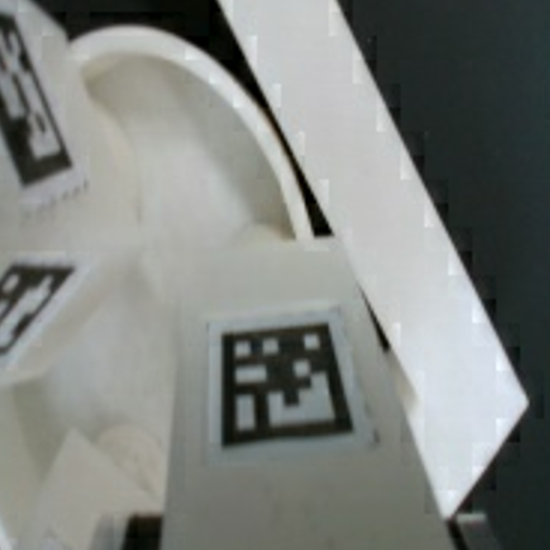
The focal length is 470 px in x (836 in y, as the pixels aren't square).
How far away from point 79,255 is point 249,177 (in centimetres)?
5.5

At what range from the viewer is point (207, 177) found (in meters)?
0.141

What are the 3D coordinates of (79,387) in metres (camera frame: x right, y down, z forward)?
(-0.062, 0.020, 0.147)

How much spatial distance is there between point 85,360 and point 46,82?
61 mm

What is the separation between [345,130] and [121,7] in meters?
0.073

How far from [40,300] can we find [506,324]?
133mm

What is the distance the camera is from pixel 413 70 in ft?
0.469

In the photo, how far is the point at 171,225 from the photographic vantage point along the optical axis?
0.143 metres

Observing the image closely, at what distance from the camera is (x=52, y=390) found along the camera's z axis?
147 mm

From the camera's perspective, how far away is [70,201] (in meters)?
0.097

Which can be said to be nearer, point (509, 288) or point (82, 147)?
point (82, 147)

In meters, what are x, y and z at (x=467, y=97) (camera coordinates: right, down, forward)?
(0.057, -0.030, 0.143)

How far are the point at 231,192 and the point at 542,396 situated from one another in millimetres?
105

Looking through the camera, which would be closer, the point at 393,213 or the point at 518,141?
the point at 393,213

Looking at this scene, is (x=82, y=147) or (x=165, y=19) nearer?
(x=82, y=147)

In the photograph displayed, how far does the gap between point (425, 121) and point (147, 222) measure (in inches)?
3.38

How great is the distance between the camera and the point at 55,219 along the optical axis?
0.090m

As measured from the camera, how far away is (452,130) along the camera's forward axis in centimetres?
14.5

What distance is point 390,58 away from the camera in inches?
5.61

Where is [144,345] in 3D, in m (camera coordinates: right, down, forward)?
(-0.041, 0.012, 0.146)

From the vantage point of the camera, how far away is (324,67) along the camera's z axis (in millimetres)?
115
